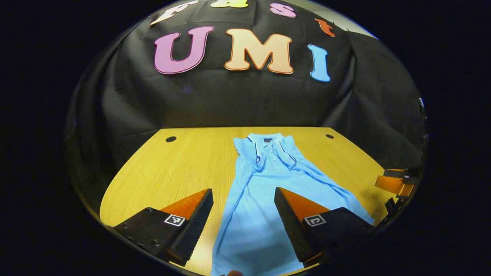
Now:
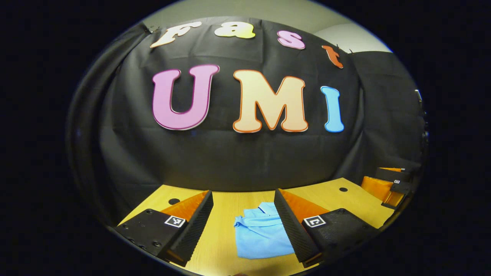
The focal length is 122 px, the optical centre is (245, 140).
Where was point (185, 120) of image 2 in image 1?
[183, 64]
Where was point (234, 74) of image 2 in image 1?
[227, 31]
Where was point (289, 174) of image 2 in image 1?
[275, 112]
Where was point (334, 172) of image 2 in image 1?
[323, 118]
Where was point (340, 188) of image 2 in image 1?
[327, 135]
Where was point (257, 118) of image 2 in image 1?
[246, 60]
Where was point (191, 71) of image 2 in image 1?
[189, 32]
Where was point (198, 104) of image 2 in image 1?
[195, 52]
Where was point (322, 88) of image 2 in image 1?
[309, 46]
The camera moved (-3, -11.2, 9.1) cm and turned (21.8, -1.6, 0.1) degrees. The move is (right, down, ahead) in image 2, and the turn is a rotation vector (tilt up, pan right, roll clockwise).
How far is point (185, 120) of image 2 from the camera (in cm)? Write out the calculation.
In image 1: (183, 64)
Lens distortion: too large to triangulate
Depth ≈ 42.3 cm
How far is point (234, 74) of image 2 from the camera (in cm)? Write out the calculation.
In image 1: (227, 31)
Lens distortion: too large to triangulate
Depth ≈ 43.6 cm
